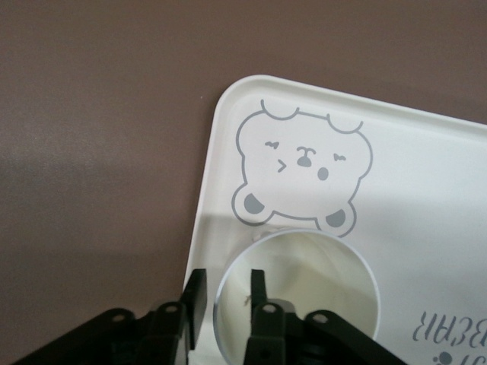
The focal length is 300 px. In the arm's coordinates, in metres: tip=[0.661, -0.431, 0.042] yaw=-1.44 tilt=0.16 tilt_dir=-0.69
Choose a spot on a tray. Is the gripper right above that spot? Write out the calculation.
Tray: at (386, 176)
Going straight down, the gripper lands at: (225, 280)
Error right in the picture ≈ 0.124 m
Error up in the picture ≈ 0.068 m
Picture right, in the arm's axes = (cos(yaw), sin(yaw)) = (cos(-1.44), sin(-1.44)) = (0.130, -0.991)
Picture up, in the arm's axes = (-sin(yaw), cos(yaw)) = (0.991, 0.130)
Move = error right · picture right + error up · picture up = 0.124 · (0.130, -0.991) + 0.068 · (0.991, 0.130) = (0.084, -0.114) m
Target = tip + move = (0.661, -0.431) + (0.084, -0.114) = (0.745, -0.545) m
Distance to move = √(0.084² + (-0.114)²) = 0.142 m
Lined up (within 0.02 m)? 0.142 ≥ 0.02, so no
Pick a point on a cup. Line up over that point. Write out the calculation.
Cup: at (315, 271)
Going straight down, the gripper lands at: (225, 280)
Error right in the picture ≈ 0.061 m
Error up in the picture ≈ 0.004 m
Picture right, in the arm's axes = (cos(yaw), sin(yaw)) = (cos(-1.44), sin(-1.44)) = (0.130, -0.991)
Picture up, in the arm's axes = (-sin(yaw), cos(yaw)) = (0.991, 0.130)
Move = error right · picture right + error up · picture up = 0.061 · (0.130, -0.991) + 0.004 · (0.991, 0.130) = (0.012, -0.060) m
Target = tip + move = (0.661, -0.431) + (0.012, -0.060) = (0.673, -0.491) m
Distance to move = √(0.012² + (-0.060)²) = 0.061 m
Lined up to begin with (within 0.02 m)? 0.061 ≥ 0.02, so no
